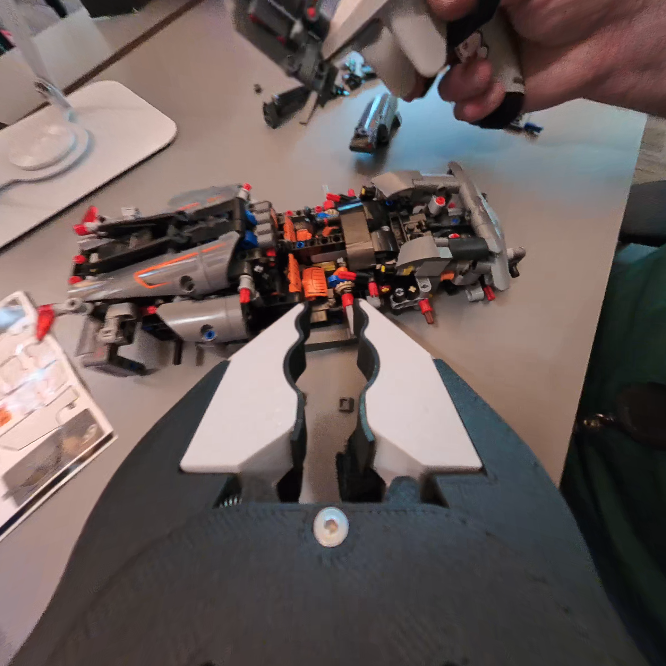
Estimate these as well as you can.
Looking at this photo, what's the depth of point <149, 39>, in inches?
14.7 inches
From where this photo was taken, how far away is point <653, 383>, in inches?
5.9 inches
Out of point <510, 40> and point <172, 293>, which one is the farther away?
point <510, 40>
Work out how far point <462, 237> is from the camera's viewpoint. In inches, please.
6.9 inches
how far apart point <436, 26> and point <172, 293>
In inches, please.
8.6 inches
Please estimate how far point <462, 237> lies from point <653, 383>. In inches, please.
5.1 inches
